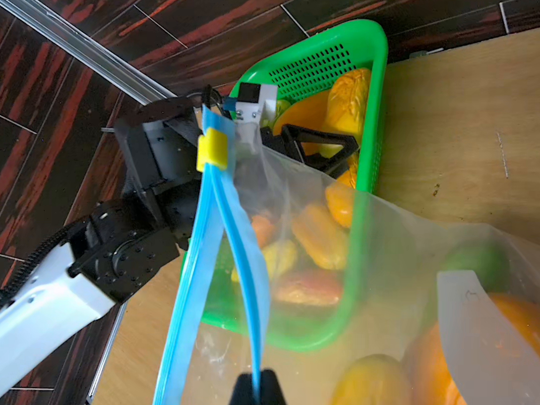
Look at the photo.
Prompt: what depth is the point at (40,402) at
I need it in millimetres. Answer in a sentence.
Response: Judging by eye, the point at (40,402) is 682 millimetres from the camera.

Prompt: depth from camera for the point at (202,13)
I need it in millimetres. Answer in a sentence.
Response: The point at (202,13) sits 504 millimetres from the camera.

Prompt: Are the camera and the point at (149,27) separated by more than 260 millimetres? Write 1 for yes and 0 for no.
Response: 1

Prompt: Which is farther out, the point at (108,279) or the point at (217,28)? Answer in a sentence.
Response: Checking the point at (108,279) against the point at (217,28), the farther from the camera turns out to be the point at (217,28).

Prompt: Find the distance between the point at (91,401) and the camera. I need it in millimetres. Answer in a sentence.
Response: In camera coordinates, the point at (91,401) has a depth of 693 millimetres.

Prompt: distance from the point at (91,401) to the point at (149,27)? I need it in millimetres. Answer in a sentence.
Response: The real-world distance between the point at (91,401) and the point at (149,27) is approximately 719 millimetres.

